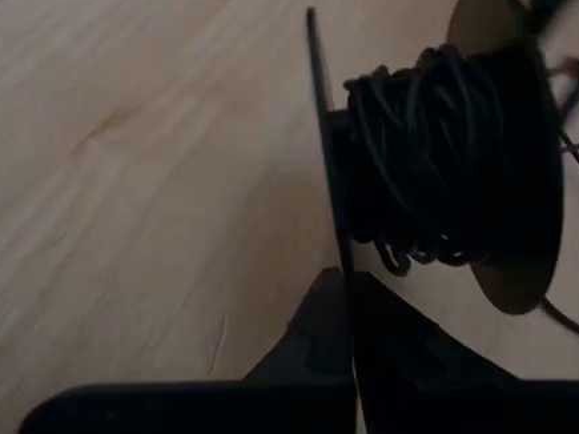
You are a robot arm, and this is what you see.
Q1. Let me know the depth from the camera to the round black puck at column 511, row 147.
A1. 79 mm

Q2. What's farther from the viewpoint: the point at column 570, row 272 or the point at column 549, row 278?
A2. The point at column 570, row 272

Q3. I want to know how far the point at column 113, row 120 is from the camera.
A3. 118 mm

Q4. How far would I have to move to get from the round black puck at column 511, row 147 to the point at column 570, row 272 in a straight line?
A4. 100 mm

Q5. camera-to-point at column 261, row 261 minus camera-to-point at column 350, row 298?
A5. 27 mm

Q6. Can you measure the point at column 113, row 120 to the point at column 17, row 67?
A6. 27 mm

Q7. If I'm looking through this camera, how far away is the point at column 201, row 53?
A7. 137 mm

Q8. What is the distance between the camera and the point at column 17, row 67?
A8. 115 mm

